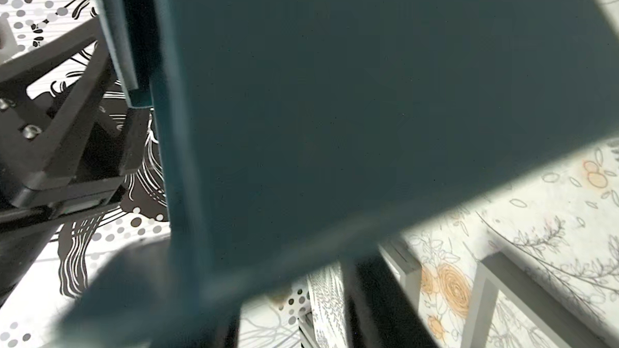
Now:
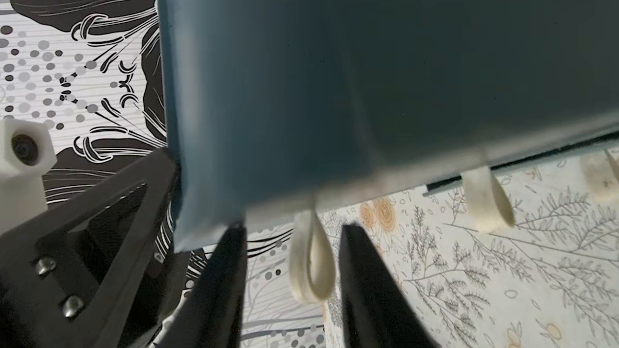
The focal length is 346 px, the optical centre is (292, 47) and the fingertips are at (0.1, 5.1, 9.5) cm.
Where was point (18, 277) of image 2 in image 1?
out of view
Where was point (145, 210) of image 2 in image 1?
[95, 61]
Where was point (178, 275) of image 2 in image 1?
[137, 135]
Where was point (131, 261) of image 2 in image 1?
[86, 97]
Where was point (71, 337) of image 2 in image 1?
[32, 152]
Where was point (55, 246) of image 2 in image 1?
[17, 92]
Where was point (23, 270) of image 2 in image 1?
out of view
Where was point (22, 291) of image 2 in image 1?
out of view
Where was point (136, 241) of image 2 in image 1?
[87, 81]
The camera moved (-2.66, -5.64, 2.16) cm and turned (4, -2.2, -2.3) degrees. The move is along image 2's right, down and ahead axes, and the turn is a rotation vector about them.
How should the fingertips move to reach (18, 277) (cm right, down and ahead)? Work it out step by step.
Match in image 1: out of view, so can't triangulate
Depth by eye ≈ 14.6 cm
Right of the camera ≈ -11.6 cm
Down from the camera ≈ 9.1 cm
Offset = (right, down, depth) − fingertips = (-11.6, 9.1, 14.6) − (0.1, 5.1, 9.5) = (-11.7, 4.0, 5.1) cm
Between the fingers? no
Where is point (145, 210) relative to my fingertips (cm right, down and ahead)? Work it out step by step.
Match in image 1: (95, 61)
Lens distortion: small
Without the rotation = (95, 61) rotated by (-4, 2.2, 2.3) degrees = (111, 77)
Shift in y = 77 − 210 = -133 px
Pixels from centre = 77 − 47 = 30 px
Depth = (focal length × move down − pixels from centre × move ahead) / shift = (346 × (-5.64) − 30 × 2.16) / (-133) = (-1951.44 − 64.8) / (-133) = -2016.24 / (-133) = 15.2 cm
Right of the camera ≈ -6.4 cm
Down from the camera ≈ 6.7 cm
Offset = (right, down, depth) − fingertips = (-6.4, 6.7, 15.2) − (0.1, 5.1, 9.5) = (-6.5, 1.6, 5.7) cm
Between the fingers? no
